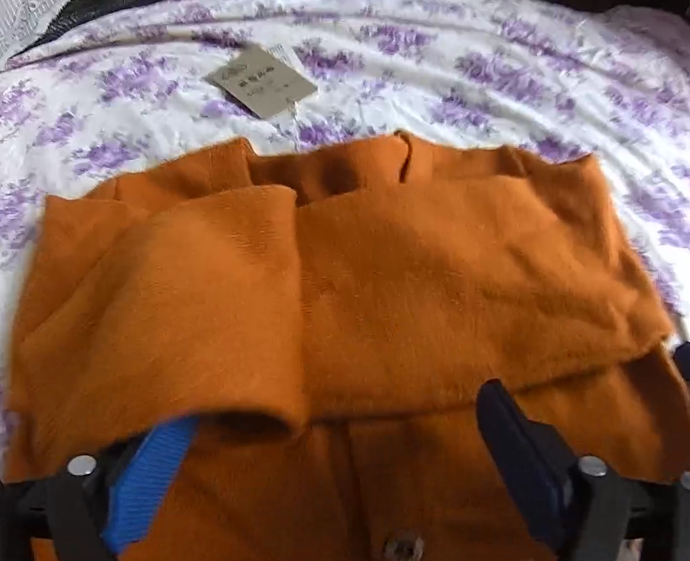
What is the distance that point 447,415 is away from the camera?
13.2 centimetres

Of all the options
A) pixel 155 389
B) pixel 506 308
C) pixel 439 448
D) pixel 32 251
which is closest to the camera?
pixel 155 389

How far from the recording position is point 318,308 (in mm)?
157

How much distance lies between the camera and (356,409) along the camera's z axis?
132mm

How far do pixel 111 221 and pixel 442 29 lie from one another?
304 millimetres

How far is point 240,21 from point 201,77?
7.6 cm

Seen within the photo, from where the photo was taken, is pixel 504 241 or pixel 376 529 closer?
pixel 376 529

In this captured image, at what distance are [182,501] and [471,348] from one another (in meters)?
0.122

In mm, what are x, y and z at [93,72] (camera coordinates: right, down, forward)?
(-239, -200, 282)

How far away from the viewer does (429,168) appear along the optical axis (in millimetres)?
197

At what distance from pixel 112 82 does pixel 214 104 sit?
122mm

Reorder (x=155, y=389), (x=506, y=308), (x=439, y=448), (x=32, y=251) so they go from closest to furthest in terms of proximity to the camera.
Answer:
1. (x=155, y=389)
2. (x=439, y=448)
3. (x=506, y=308)
4. (x=32, y=251)

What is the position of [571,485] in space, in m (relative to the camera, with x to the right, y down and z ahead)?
(0.048, 0.043, 0.065)

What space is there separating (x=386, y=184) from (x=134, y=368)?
131 millimetres

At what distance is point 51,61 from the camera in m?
0.299

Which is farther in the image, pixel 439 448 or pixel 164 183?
pixel 164 183

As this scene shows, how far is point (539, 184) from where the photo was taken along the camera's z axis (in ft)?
0.644

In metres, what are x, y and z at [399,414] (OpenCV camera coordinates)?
(0.019, 0.047, 0.132)

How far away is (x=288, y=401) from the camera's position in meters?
0.118

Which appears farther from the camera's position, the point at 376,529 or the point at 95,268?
the point at 95,268

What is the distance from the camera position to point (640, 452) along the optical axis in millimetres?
124

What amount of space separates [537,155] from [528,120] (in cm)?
5.6

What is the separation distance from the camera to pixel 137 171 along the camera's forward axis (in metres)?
0.203
